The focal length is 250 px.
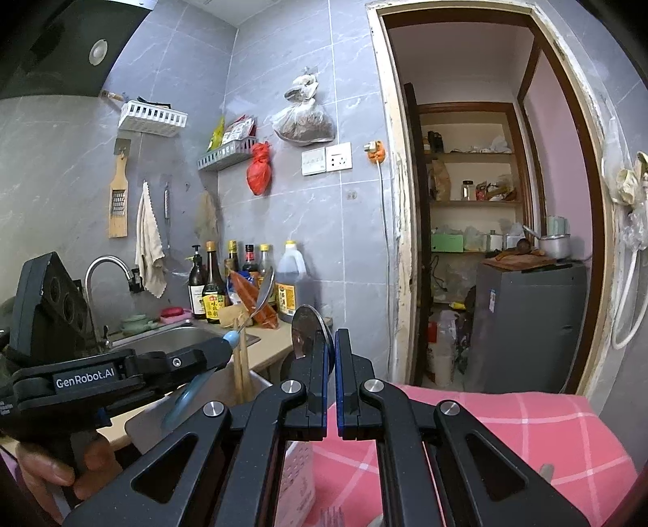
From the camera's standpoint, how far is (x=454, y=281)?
1729mm

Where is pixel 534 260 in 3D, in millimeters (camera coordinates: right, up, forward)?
(948, 63, 837)

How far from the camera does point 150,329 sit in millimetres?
656

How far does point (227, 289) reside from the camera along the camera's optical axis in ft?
2.585

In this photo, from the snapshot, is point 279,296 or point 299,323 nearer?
point 299,323

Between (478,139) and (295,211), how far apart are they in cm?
176.2

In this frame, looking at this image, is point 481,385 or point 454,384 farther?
point 454,384

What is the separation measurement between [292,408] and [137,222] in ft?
2.903

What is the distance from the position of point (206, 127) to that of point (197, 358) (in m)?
1.123

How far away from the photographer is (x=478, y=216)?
1677mm

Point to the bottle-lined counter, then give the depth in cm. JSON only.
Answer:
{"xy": [259, 349], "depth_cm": 57.6}

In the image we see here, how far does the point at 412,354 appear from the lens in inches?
29.32

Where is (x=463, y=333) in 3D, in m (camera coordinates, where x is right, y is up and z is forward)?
(0.926, -0.395, 1.460)

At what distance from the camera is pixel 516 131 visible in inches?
49.01

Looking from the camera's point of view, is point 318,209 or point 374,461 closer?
point 374,461

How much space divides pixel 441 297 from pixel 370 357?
1300 mm

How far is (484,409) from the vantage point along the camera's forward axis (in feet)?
0.886

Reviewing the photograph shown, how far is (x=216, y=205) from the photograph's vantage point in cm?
98.6
